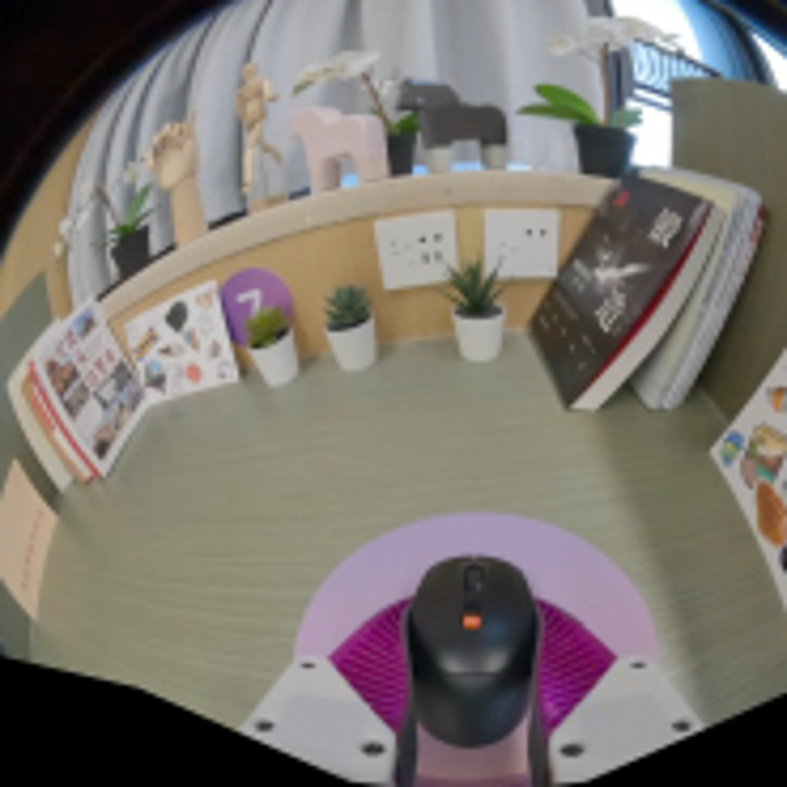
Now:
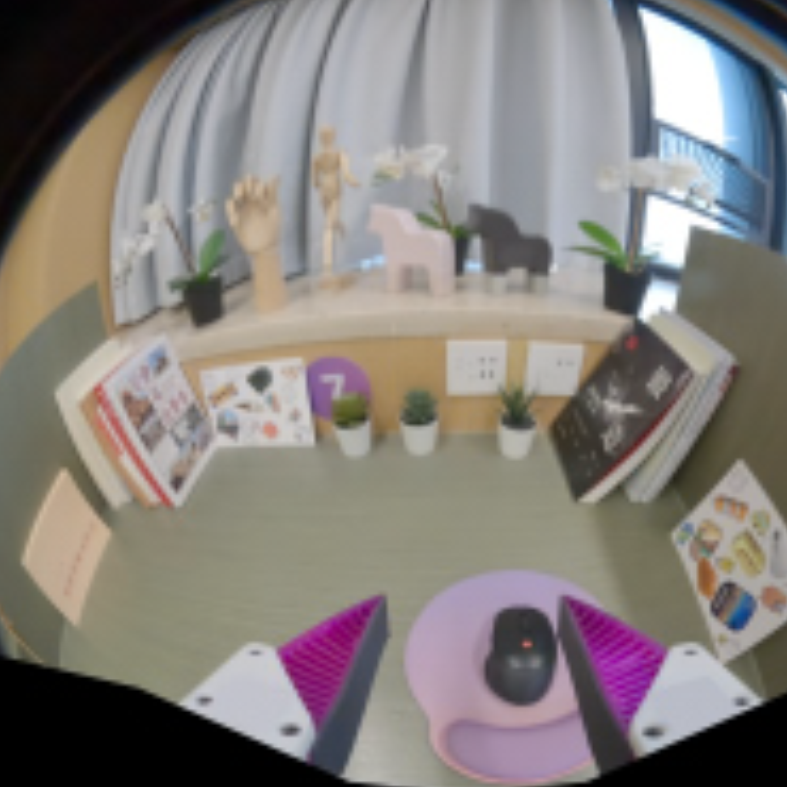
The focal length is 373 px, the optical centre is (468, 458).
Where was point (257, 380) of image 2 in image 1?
[174, 318]
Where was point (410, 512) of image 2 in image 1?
[331, 442]
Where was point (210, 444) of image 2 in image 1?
[141, 403]
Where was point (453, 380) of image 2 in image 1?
[388, 271]
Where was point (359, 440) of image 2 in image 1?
[282, 363]
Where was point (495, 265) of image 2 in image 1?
[435, 139]
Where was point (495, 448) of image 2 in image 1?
[455, 353]
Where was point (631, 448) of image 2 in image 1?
[640, 321]
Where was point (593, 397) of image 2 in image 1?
[579, 272]
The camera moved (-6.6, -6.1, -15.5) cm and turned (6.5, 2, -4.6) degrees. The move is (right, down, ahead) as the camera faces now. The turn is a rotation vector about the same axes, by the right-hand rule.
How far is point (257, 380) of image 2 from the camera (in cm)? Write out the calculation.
In image 1: (174, 318)
Lens distortion: too large to triangulate
Depth by eye ≈ 52.9 cm
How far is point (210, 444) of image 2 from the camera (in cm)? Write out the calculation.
In image 1: (141, 403)
Lens distortion: too large to triangulate
Depth by eye ≈ 56.2 cm
